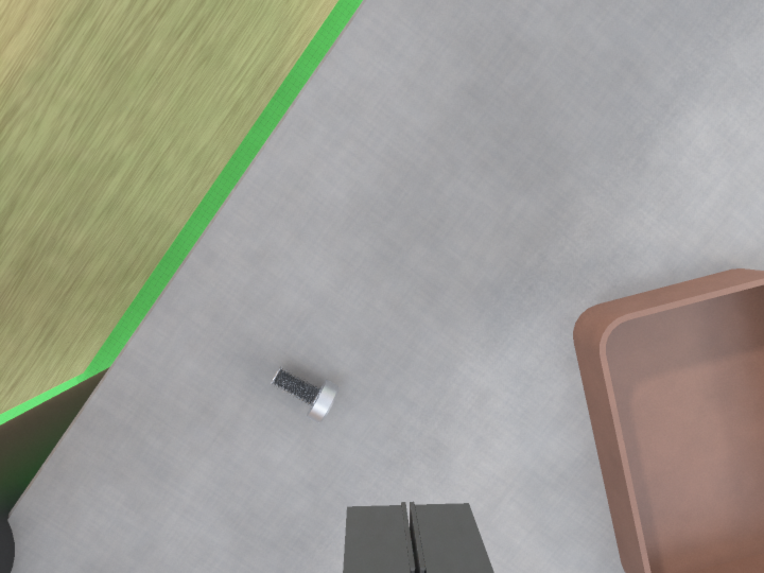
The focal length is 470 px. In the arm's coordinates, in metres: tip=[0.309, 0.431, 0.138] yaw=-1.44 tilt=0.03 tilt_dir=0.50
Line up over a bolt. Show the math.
Bolt: at (309, 393)
Spot straight below the gripper: (386, 361)
Error right in the picture ≈ -0.043 m
Error up in the picture ≈ -0.012 m
Picture right, in the arm's axes = (cos(yaw), sin(yaw)) = (cos(-1.44), sin(-1.44)) = (0.130, -0.991)
Picture up, in the arm's axes = (-sin(yaw), cos(yaw)) = (0.991, 0.130)
Move = error right * picture right + error up * picture up = -0.043 * (0.130, -0.991) + (-0.012) * (0.991, 0.130) = (-0.017, 0.041) m
Target = tip + move = (0.309, 0.431) + (-0.017, 0.041) = (0.292, 0.472) m
Distance to move = sqrt((-0.017)^2 + 0.041^2) = 0.044 m
Lined up before the move (within 0.02 m)? 0.044 >= 0.02, so no
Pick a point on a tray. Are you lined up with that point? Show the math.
Tray: at (680, 421)
Spot straight below the gripper: (386, 361)
Error right in the picture ≈ 0.173 m
Error up in the picture ≈ -0.038 m
Picture right, in the arm's axes = (cos(yaw), sin(yaw)) = (cos(-1.44), sin(-1.44)) = (0.130, -0.991)
Picture up, in the arm's axes = (-sin(yaw), cos(yaw)) = (0.991, 0.130)
Move = error right * picture right + error up * picture up = 0.173 * (0.130, -0.991) + (-0.038) * (0.991, 0.130) = (-0.015, -0.176) m
Target = tip + move = (0.309, 0.431) + (-0.015, -0.176) = (0.294, 0.255) m
Distance to move = sqrt((-0.015)^2 + (-0.176)^2) = 0.177 m
Lined up (within 0.02 m)? 0.177 >= 0.02, so no
